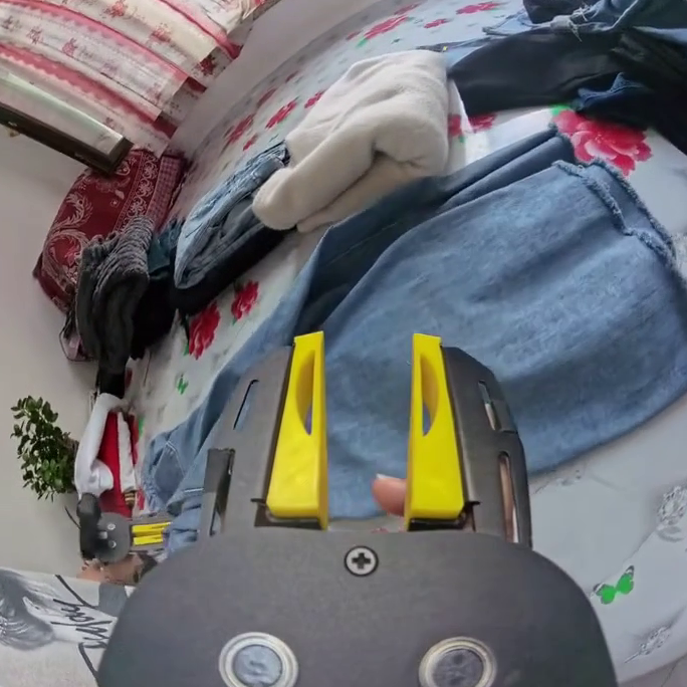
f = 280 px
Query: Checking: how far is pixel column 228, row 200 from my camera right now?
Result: Approximately 0.444 m
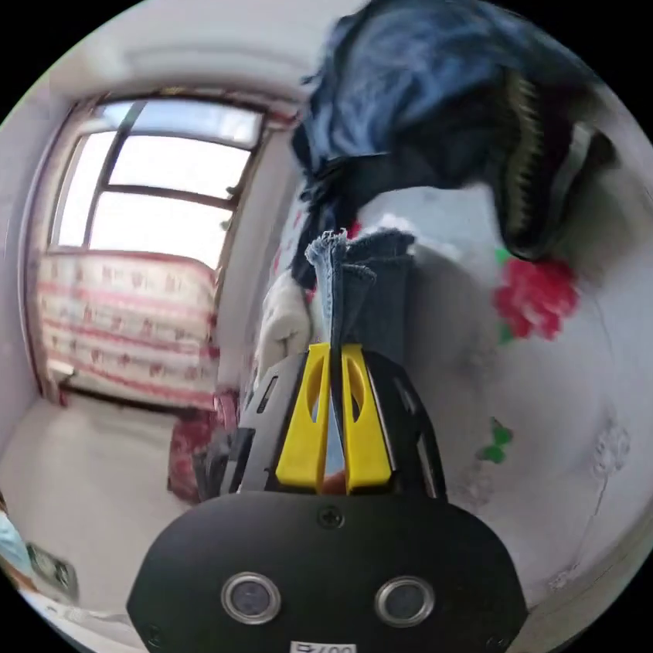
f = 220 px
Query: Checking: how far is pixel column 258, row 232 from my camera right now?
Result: Approximately 1.683 m
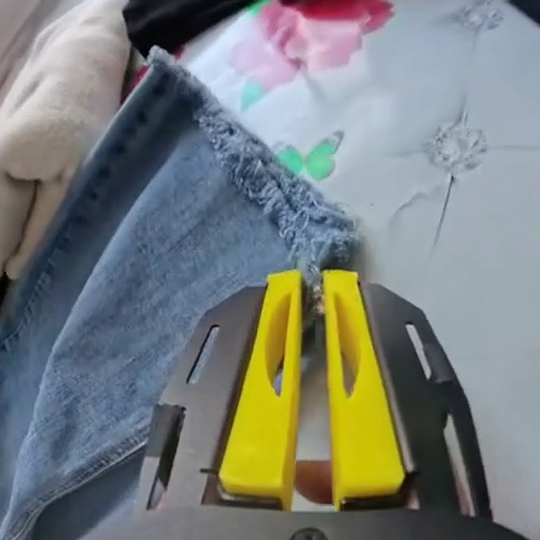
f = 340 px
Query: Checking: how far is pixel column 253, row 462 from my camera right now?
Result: Approximately 0.063 m
